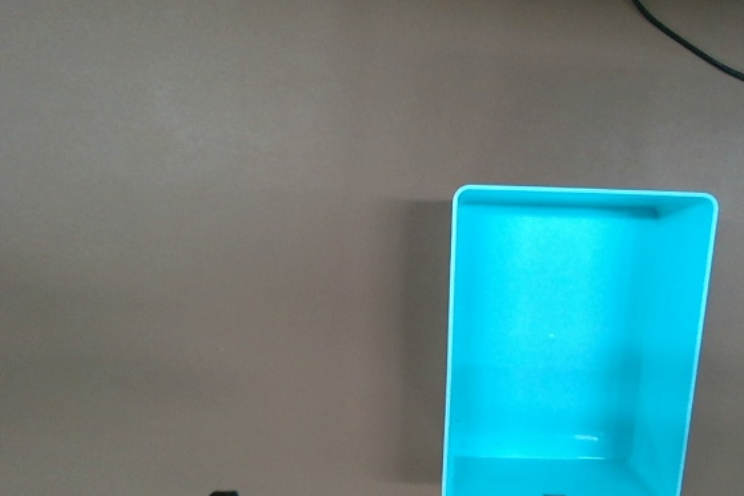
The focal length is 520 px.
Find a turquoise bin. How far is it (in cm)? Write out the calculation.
Location: (578, 285)
Edges: (449, 346), (697, 356)
Size in pixels = sqrt((697 - 449)^2 + (356 - 346)^2) = 248 px
Actual size: about 25.2 cm
Depth = focal length * actual size / size in pixels = 520 * 25.2 / 248 = 52.8 cm
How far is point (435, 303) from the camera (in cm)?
57.5
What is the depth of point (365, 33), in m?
0.52
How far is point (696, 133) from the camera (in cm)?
54.3
